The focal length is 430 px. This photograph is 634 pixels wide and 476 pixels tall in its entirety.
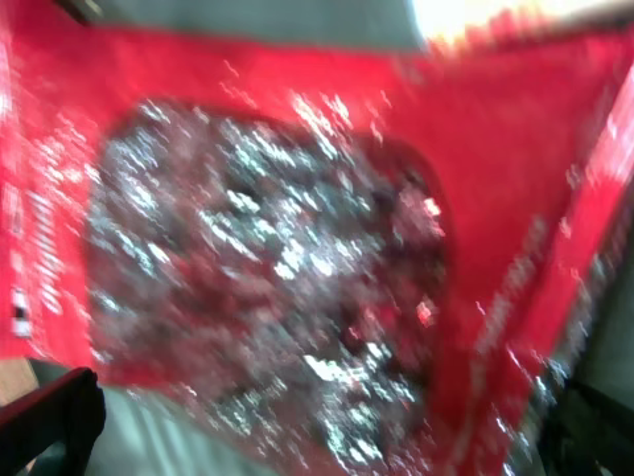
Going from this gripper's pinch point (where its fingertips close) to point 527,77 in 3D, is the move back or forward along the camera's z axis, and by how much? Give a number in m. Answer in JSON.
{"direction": "back", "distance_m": 0.019}

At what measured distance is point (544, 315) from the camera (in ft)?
0.25

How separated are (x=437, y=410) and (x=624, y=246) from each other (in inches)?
1.93

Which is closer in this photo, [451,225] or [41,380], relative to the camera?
[451,225]

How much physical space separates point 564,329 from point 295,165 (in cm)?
6.0

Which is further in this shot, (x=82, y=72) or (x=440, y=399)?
(x=82, y=72)

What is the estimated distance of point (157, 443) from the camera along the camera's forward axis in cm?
16.3

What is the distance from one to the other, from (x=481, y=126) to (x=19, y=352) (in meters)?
0.15

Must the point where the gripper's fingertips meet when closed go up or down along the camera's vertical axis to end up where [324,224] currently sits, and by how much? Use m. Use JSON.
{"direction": "up", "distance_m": 0.037}

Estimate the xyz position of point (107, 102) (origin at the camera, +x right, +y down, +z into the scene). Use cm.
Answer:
(-5.2, -3.3, 10.5)

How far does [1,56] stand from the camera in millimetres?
115

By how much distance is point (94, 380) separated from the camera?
3.70 inches

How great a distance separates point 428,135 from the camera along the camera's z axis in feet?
0.27

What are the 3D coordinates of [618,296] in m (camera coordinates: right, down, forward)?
(0.061, 0.012, 0.085)

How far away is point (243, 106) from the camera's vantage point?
0.303 feet

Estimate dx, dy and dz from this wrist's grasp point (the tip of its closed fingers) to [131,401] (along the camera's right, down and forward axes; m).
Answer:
(-0.070, 0.028, 0.066)

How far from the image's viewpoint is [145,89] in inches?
3.98

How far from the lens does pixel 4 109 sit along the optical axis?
11.9cm

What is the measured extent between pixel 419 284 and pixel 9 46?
0.402ft

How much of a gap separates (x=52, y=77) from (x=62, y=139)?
0.02 m

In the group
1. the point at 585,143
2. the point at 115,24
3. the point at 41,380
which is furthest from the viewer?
the point at 41,380

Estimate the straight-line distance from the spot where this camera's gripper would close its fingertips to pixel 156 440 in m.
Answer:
0.10

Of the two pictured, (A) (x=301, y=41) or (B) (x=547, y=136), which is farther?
(A) (x=301, y=41)

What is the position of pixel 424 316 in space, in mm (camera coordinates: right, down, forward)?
(22, 16, 85)

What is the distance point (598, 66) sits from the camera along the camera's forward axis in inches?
2.79

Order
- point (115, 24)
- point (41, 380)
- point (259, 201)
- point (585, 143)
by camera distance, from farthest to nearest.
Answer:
point (41, 380) → point (115, 24) → point (259, 201) → point (585, 143)
